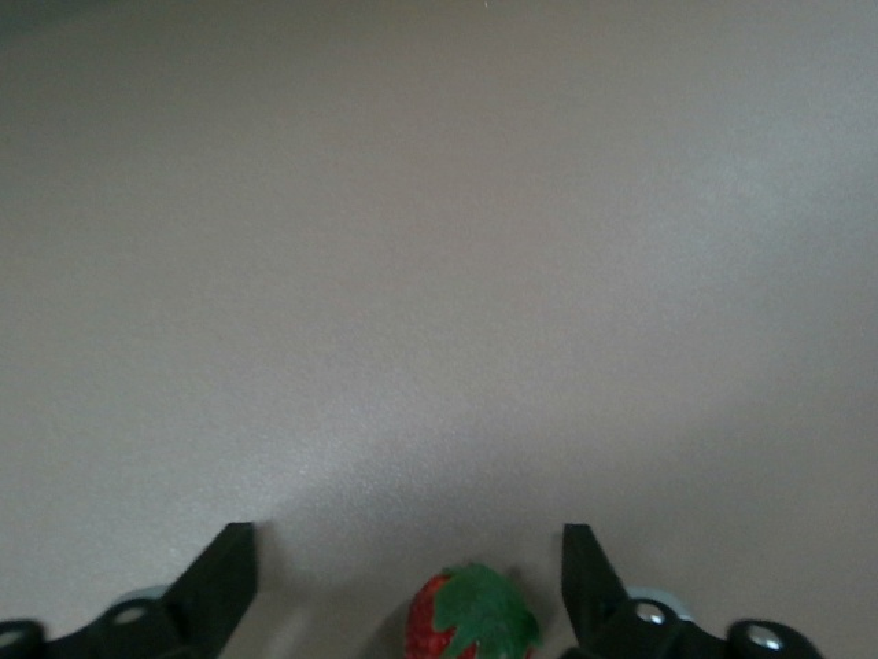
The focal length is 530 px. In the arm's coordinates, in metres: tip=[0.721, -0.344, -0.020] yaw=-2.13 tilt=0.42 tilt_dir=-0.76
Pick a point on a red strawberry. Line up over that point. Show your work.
Red strawberry: pixel (469, 619)
Going straight down, the gripper lands at: (409, 536)
Offset right in the picture ≈ 0.014 m
Offset up in the picture ≈ -0.019 m
Picture right, in the arm's axes = (cos(yaw), sin(yaw)) = (cos(-2.13), sin(-2.13)) = (-0.531, -0.848)
Picture up, in the arm's axes = (-sin(yaw), cos(yaw)) = (0.848, -0.531)
Move = offset right × picture right + offset up × picture up = 0.014 × (-0.531, -0.848) + (-0.019) × (0.848, -0.531) = (-0.024, -0.002) m
Goal = tip + move = (0.721, -0.344) + (-0.024, -0.002) = (0.697, -0.346) m
Length of the move = √((-0.024)² + (-0.002)²) = 0.024 m
Already lined up (within 0.02 m)? 0.024 ≥ 0.02, so no
